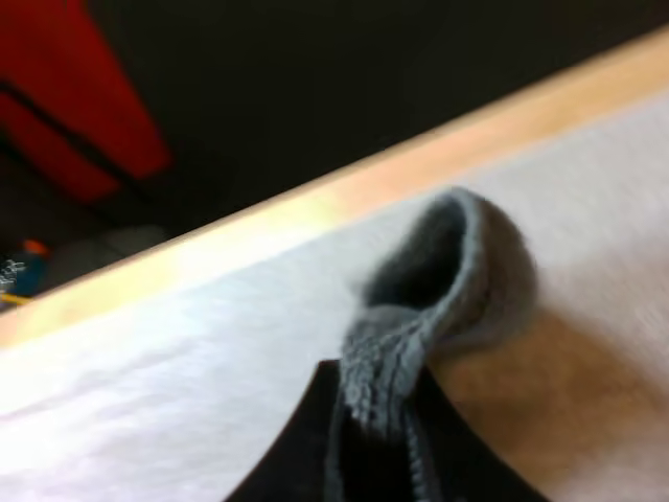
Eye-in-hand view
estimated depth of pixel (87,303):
59 cm
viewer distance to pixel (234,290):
50 cm
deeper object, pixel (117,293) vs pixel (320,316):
pixel (117,293)
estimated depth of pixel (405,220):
44 cm
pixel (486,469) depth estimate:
9 cm
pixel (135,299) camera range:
55 cm
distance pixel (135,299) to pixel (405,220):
26 cm
